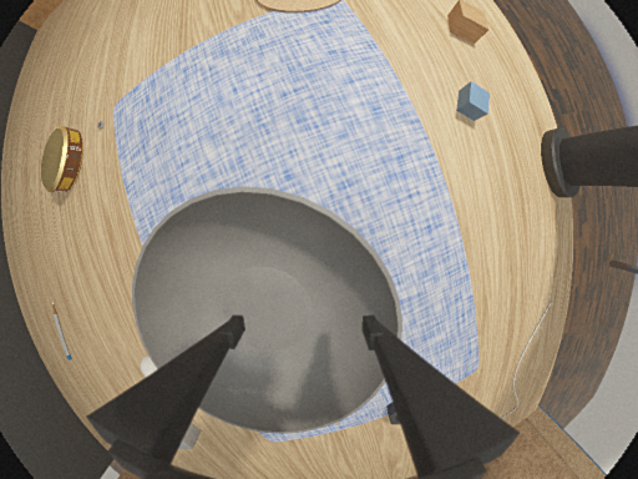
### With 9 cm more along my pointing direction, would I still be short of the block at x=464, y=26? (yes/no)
no

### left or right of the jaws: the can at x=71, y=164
Hmm, left.

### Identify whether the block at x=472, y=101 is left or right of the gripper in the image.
Going by the photo, right.

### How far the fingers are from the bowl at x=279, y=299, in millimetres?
73 mm from the fingertips.

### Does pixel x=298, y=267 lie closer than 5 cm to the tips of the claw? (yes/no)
no

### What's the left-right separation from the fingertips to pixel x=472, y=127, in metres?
About 0.158 m to the right, I think.

